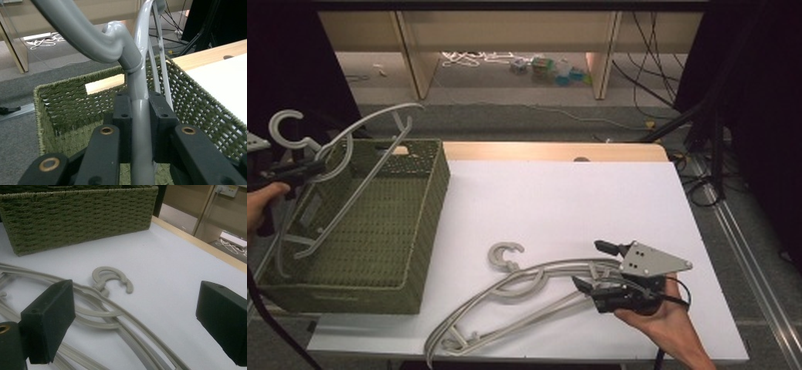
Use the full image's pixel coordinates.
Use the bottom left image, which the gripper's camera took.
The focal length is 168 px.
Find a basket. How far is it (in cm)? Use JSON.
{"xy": [72, 216], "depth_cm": 36.6}
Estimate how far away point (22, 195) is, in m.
0.293
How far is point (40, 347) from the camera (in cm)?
6.6
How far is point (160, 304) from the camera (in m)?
0.288
